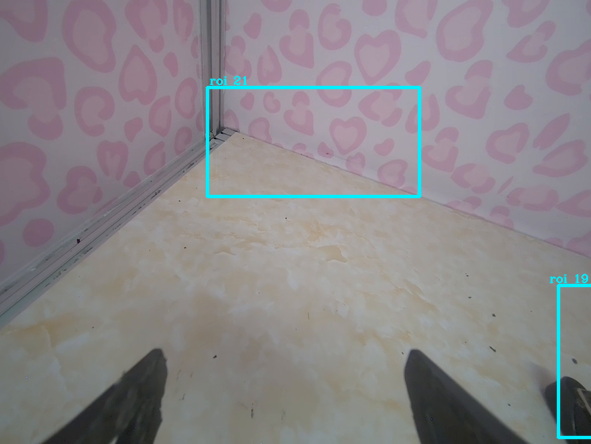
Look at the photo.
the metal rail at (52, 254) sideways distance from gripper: Left: 0.297 meters
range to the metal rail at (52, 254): 0.323 meters
